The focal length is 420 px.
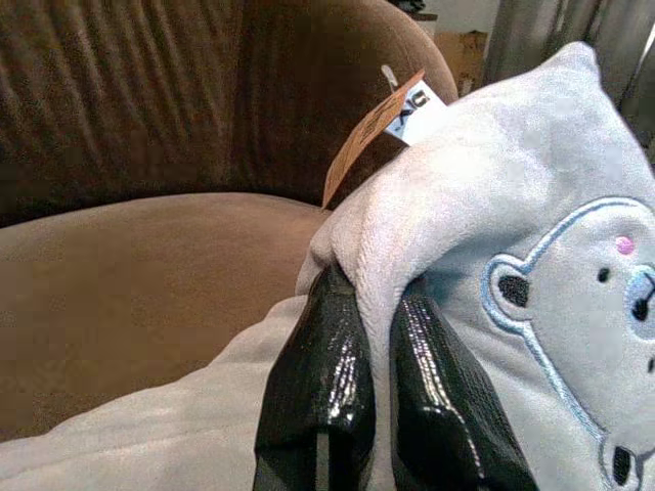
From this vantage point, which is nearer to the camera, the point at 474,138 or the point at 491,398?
the point at 491,398

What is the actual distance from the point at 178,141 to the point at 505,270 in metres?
0.601

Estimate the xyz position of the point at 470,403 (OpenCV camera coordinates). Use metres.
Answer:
(0.021, 0.024, 0.062)

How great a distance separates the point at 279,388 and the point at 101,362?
0.973ft

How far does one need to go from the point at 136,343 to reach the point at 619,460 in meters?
0.313

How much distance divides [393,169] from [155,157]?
58.0 cm

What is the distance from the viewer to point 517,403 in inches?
4.06

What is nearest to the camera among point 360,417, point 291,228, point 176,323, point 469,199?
point 360,417

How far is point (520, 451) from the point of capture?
0.062 m

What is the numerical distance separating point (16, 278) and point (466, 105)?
44.3 centimetres

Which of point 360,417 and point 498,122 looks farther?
point 498,122

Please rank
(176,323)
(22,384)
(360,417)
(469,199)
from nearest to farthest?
(360,417) < (469,199) < (22,384) < (176,323)

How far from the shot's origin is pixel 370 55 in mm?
541

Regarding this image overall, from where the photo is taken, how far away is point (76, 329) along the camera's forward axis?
0.333m

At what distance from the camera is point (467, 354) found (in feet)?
0.225

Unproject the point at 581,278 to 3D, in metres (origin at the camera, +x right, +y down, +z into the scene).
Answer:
(0.069, 0.009, 0.115)

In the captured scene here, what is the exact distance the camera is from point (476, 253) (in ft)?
0.343

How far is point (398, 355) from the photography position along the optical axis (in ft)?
0.219

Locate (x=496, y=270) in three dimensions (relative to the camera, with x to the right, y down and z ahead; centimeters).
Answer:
(4.3, 0.7, 10.8)

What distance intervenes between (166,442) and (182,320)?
0.246 m

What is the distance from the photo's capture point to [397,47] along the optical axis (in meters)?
0.536

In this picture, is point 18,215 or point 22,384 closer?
point 22,384

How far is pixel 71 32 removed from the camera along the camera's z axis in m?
0.539
